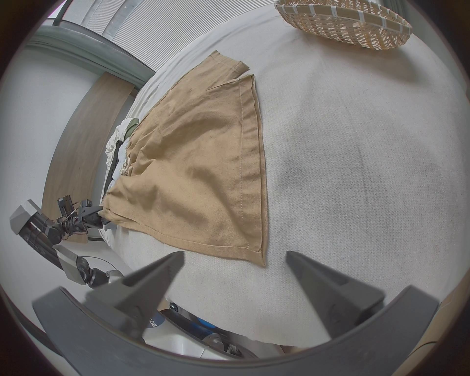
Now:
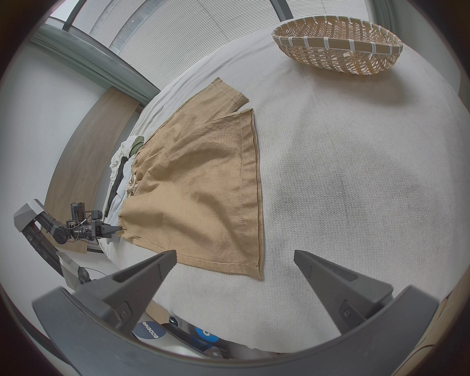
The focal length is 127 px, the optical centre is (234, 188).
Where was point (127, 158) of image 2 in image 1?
[122, 141]
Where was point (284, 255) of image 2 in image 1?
[292, 238]
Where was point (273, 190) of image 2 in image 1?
[279, 159]
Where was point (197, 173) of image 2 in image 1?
[192, 146]
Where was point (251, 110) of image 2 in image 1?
[252, 76]
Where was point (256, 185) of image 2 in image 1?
[258, 154]
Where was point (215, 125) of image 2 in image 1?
[212, 93]
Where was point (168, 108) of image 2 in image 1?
[163, 87]
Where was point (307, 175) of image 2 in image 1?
[319, 142]
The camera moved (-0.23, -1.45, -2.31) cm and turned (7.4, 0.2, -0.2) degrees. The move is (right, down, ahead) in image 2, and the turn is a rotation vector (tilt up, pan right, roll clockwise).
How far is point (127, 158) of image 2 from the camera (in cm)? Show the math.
Match in image 1: (122, 141)
Lens distortion: too large to triangulate
Depth by eye ≈ 52.2 cm
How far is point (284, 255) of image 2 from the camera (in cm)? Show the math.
Match in image 1: (292, 238)
Lens distortion: too large to triangulate
Depth by eye ≈ 11.6 cm
